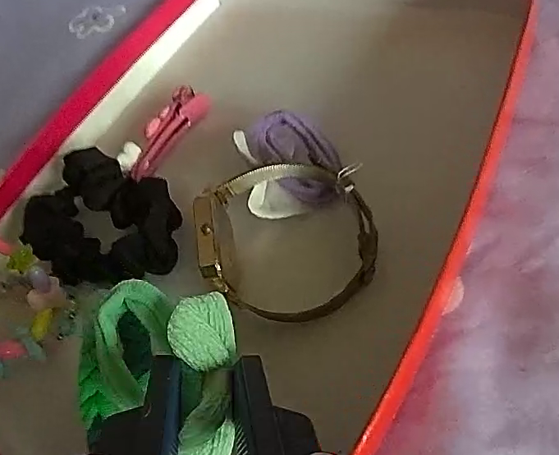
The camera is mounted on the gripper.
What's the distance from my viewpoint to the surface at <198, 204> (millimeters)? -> 173 millimeters
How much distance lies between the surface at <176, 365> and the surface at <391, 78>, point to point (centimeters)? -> 16.3 centimeters
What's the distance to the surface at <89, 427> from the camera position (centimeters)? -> 12.5 centimeters
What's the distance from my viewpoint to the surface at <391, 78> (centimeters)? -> 21.8 centimeters
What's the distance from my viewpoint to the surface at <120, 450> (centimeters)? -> 8.1 centimeters
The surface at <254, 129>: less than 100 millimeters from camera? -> No
